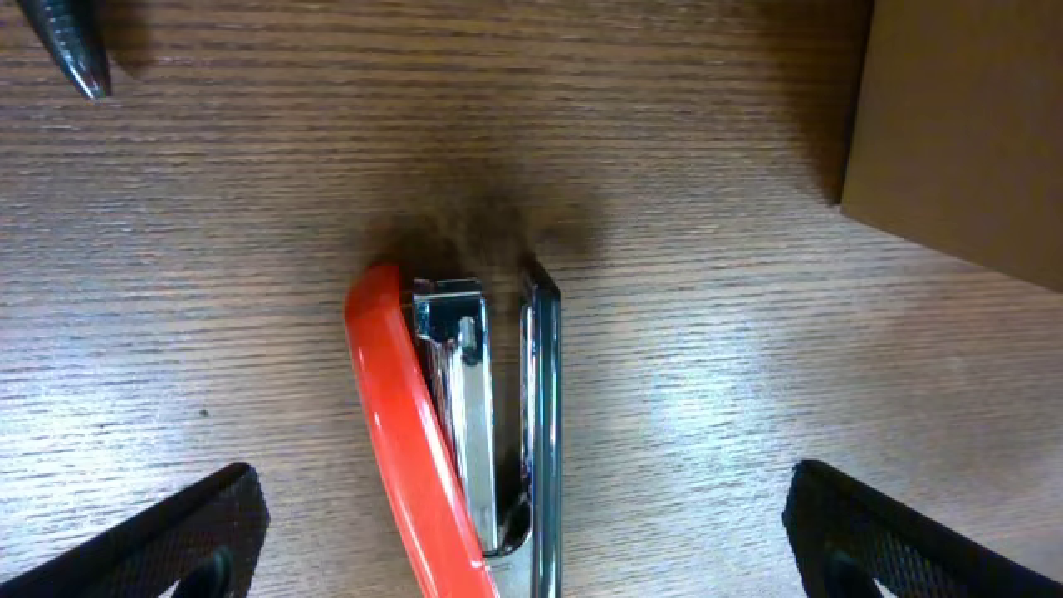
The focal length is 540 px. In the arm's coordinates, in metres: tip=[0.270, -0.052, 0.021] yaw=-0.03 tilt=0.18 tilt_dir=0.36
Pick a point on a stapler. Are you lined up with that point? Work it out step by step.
Stapler: at (449, 449)
Going straight down, the gripper lands at: (508, 406)
Error right in the picture: about -0.013 m
Error up in the picture: about -0.003 m
Picture right, in the arm's axes = (cos(yaw), sin(yaw)) = (cos(-0.03), sin(-0.03)) = (1.000, -0.030)
Picture up, in the arm's axes = (-sin(yaw), cos(yaw)) = (0.030, 1.000)
Move = error right * picture right + error up * picture up = -0.013 * (1.000, -0.030) + (-0.003) * (0.030, 1.000) = (-0.013, -0.003) m
Goal = tip + move = (0.270, -0.052) + (-0.013, -0.003) = (0.257, -0.055) m
Distance to move = sqrt((-0.013)^2 + (-0.003)^2) = 0.013 m
Lined up (within 0.02 m)? 0.013 < 0.02, so yes
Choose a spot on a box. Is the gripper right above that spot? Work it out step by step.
Box: at (964, 133)
Going straight down, the gripper lands at: (508, 406)
Error right in the picture: about 0.078 m
Error up in the picture: about 0.060 m
Picture right, in the arm's axes = (cos(yaw), sin(yaw)) = (cos(-0.03), sin(-0.03)) = (1.000, -0.030)
Picture up, in the arm's axes = (-sin(yaw), cos(yaw)) = (0.030, 1.000)
Move = error right * picture right + error up * picture up = 0.078 * (1.000, -0.030) + 0.060 * (0.030, 1.000) = (0.080, 0.058) m
Goal = tip + move = (0.270, -0.052) + (0.080, 0.058) = (0.350, 0.006) m
Distance to move = sqrt(0.080^2 + 0.058^2) = 0.099 m
Lined up (within 0.02 m)? 0.099 >= 0.02, so no
